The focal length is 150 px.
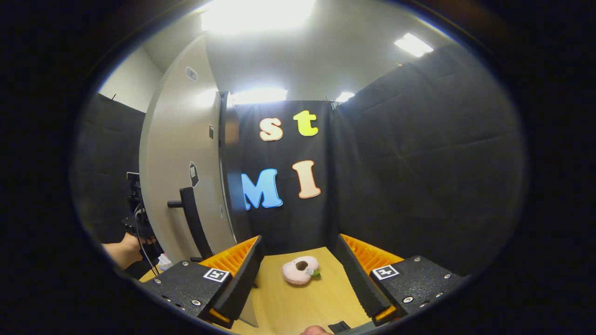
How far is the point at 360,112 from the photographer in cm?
84.6

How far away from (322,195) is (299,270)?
0.62 metres

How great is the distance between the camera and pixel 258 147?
106.2 centimetres

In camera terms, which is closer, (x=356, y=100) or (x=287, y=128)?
(x=356, y=100)

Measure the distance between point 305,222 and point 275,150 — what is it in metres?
0.62

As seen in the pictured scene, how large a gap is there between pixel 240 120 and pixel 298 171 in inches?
26.91

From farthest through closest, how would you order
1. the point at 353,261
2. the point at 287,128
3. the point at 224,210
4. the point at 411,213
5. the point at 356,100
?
the point at 287,128 → the point at 356,100 → the point at 411,213 → the point at 224,210 → the point at 353,261

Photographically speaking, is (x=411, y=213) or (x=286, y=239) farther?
(x=286, y=239)

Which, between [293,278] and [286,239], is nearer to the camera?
[293,278]

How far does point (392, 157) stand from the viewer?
0.66m

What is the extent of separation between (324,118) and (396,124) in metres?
0.72

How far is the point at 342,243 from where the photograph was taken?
0.12 meters

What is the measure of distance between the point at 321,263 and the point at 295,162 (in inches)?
30.66

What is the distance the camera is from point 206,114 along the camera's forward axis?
1.025ft

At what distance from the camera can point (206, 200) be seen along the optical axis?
0.29 m

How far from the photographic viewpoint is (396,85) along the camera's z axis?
1.760 feet

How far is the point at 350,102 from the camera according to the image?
923mm

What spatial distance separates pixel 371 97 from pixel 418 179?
1.991 feet

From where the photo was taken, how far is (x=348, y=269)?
9.3 centimetres

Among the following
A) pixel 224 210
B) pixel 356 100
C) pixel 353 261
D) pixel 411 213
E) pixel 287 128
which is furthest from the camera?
pixel 287 128

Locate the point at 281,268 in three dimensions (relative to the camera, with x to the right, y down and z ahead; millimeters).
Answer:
(-95, 586, 623)

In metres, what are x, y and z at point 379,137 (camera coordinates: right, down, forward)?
(0.453, -0.214, 0.731)

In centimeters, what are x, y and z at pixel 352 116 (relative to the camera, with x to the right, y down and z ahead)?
(37.2, -43.2, 92.2)
